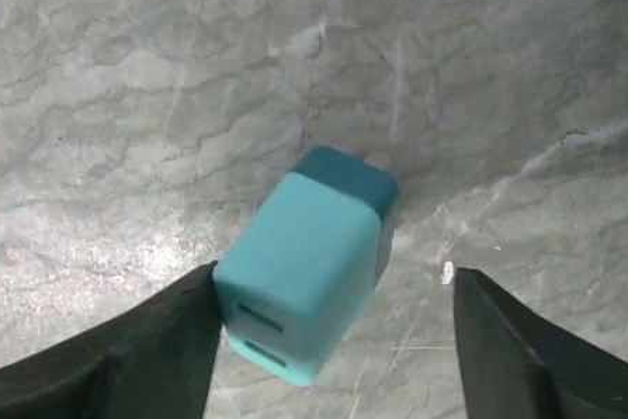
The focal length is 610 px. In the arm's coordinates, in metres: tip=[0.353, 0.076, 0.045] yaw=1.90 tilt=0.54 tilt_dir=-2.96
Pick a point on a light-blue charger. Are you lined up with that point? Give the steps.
Light-blue charger: pixel (297, 274)
Where the gripper would land: (340, 278)
Offset right in the image ≈ -0.010 m
Offset up in the image ≈ 0.009 m
Image right, in the arm's axes = (cos(yaw), sin(yaw)) = (cos(1.90), sin(1.90)) = (-0.323, 0.946)
Image up, in the arm's axes = (-sin(yaw), cos(yaw)) = (-0.946, -0.323)
Move = offset right · image right + offset up · image up = -0.010 · (-0.323, 0.946) + 0.009 · (-0.946, -0.323) = (-0.005, -0.012) m
New position = tip + move = (0.353, 0.076) + (-0.005, -0.012) = (0.348, 0.064) m
Length of the move = √((-0.005)² + (-0.012)²) = 0.013 m
Lined up (within 0.02 m)? 0.013 < 0.02, so yes
